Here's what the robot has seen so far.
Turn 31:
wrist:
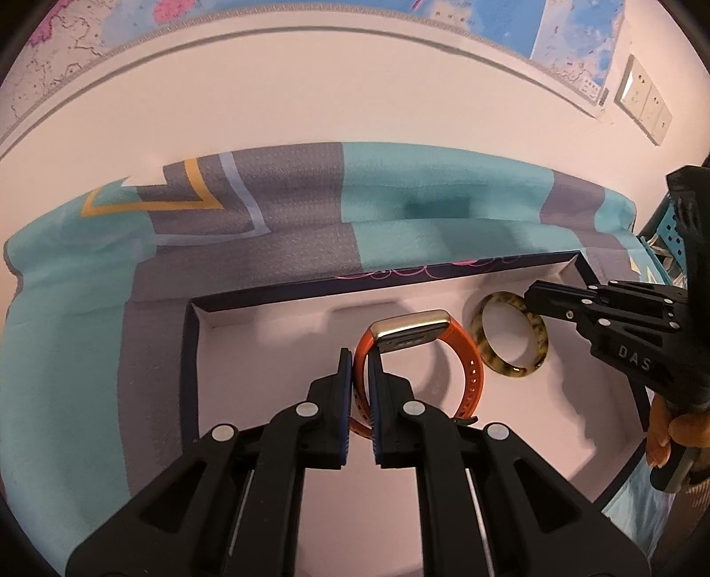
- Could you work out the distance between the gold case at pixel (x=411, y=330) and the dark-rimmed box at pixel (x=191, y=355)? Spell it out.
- Eleven centimetres
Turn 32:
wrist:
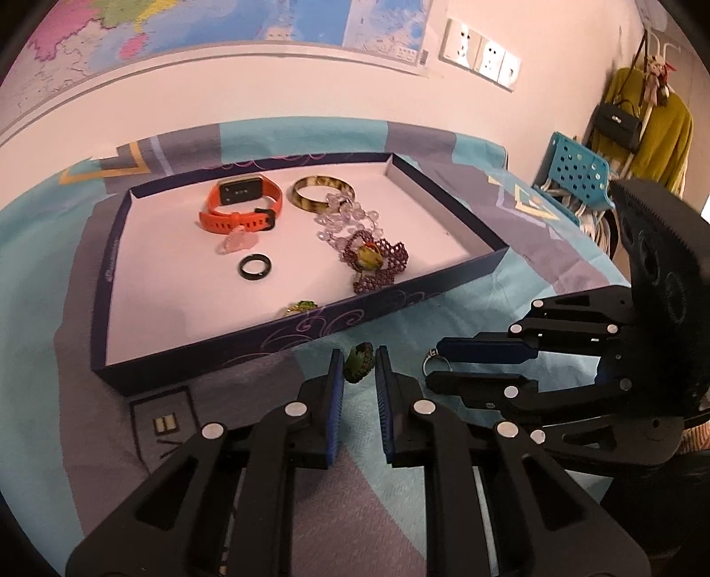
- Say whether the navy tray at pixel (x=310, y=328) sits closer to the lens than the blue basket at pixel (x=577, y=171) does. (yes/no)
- Yes
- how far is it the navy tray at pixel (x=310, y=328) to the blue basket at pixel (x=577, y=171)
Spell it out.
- Ninety-four centimetres
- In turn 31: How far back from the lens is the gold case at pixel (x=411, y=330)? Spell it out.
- Thirteen centimetres
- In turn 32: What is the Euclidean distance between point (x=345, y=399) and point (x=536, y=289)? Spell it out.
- Twenty-one centimetres
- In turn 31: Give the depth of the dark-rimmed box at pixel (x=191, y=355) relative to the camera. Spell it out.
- Eleven centimetres
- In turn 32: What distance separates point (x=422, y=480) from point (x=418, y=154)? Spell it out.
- Forty-eight centimetres
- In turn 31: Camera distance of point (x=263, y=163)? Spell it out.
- Eighteen centimetres
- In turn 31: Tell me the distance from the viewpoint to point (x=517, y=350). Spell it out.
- Sixteen centimetres
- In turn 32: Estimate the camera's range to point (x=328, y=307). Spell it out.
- Thirteen centimetres
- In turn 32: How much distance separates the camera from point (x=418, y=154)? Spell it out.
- Forty-four centimetres
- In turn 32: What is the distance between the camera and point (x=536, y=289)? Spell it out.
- Twenty-three centimetres
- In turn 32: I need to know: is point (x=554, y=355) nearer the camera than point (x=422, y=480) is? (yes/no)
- No
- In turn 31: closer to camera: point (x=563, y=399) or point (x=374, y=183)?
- Point (x=563, y=399)
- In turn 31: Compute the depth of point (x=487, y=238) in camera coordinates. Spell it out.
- Twenty-one centimetres
